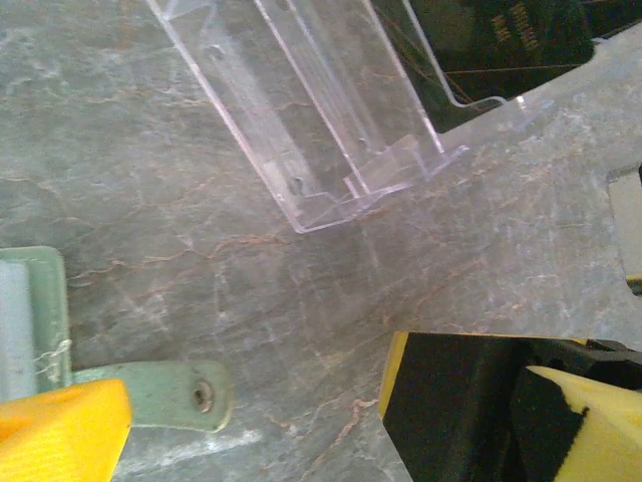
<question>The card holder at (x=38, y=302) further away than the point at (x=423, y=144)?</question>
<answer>No</answer>
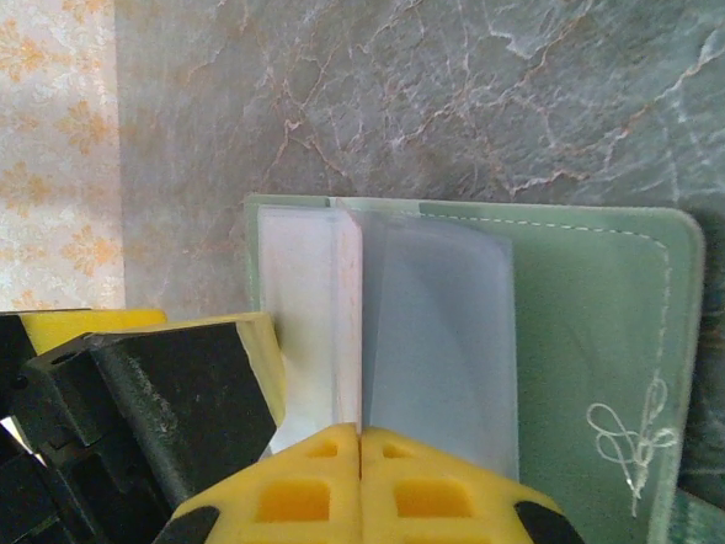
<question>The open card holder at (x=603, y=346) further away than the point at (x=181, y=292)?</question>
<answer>No</answer>
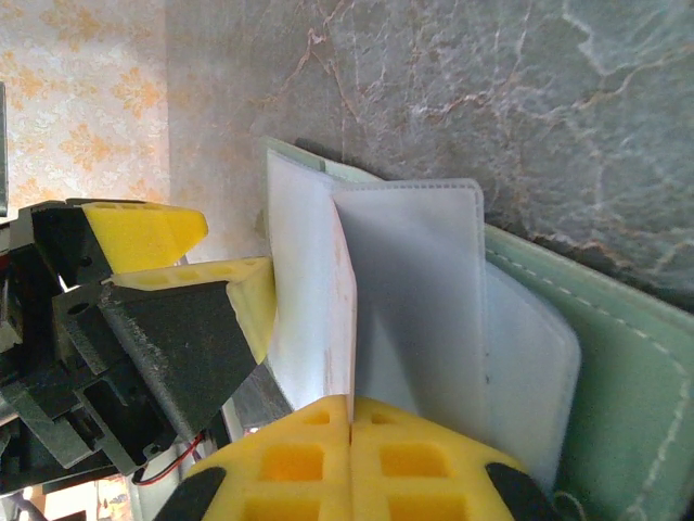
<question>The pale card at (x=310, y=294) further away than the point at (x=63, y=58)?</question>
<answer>No</answer>
